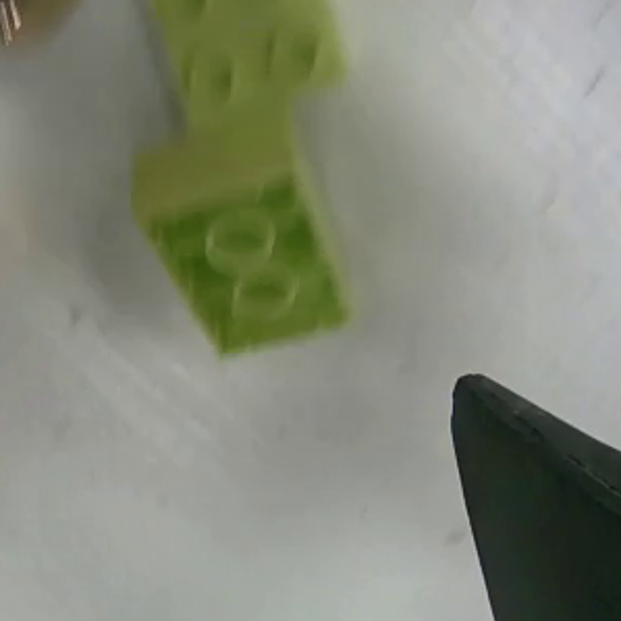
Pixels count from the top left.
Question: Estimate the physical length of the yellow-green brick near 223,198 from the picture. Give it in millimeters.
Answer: 47 millimetres.

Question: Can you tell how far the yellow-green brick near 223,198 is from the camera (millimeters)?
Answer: 148 millimetres.

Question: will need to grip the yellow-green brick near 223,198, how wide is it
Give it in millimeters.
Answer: 30 millimetres.

